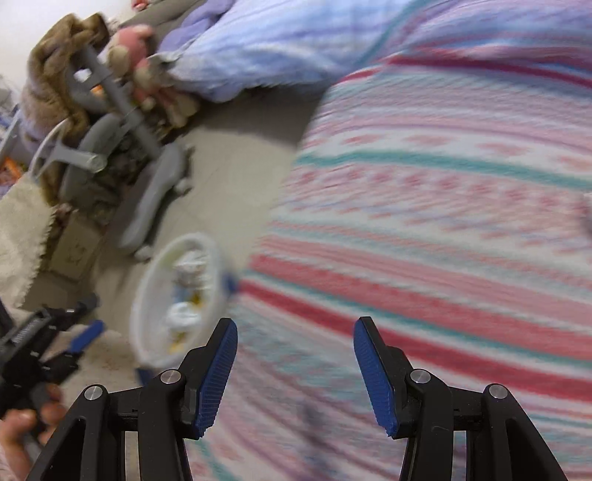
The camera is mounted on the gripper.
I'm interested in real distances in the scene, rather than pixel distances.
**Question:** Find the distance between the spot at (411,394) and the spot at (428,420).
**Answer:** Roughly 0.6 inches in a straight line.

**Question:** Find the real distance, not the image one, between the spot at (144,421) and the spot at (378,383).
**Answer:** Approximately 3.0 inches.

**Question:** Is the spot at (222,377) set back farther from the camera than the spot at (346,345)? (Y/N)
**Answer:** N

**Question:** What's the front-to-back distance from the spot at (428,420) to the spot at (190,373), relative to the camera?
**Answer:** I'd say 0.9 inches.

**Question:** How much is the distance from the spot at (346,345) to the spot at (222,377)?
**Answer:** Roughly 3.6 inches in a straight line.

